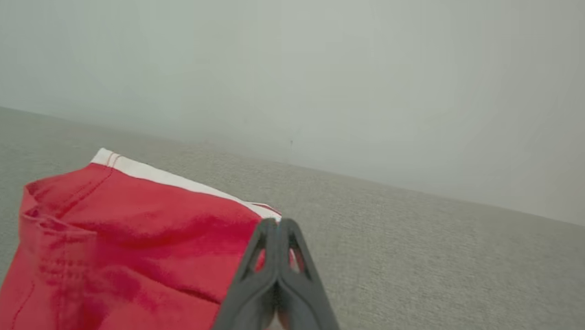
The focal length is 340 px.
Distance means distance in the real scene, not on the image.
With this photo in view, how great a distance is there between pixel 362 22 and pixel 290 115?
0.195m

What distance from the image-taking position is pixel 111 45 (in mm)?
628

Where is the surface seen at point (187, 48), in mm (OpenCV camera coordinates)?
(-185, -204, 592)

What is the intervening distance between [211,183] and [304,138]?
32.9cm

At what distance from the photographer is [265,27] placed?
54.1cm

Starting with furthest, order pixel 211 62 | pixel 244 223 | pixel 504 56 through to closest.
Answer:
1. pixel 211 62
2. pixel 504 56
3. pixel 244 223

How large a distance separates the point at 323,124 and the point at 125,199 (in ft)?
1.466

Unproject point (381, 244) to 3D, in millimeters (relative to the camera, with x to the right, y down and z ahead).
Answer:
(73, 66, 281)

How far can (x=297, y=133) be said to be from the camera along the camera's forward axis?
0.630m

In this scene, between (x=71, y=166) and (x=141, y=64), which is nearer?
(x=71, y=166)

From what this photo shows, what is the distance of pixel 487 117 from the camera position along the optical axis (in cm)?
53.0

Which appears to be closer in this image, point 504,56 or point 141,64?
point 504,56

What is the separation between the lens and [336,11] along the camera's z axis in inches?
19.87

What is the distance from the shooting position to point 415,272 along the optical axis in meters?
0.259

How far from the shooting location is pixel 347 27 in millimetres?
512

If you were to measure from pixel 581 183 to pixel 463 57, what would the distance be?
291mm

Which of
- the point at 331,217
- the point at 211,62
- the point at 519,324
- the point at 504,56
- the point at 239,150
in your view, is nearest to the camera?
the point at 519,324

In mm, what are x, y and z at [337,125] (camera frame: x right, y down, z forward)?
(77, -68, 601)

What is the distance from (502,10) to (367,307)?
43.7cm

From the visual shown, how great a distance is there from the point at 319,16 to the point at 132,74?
37.9cm

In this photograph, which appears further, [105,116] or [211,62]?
[105,116]

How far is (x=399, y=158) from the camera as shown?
604 millimetres

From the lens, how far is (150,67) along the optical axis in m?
0.630
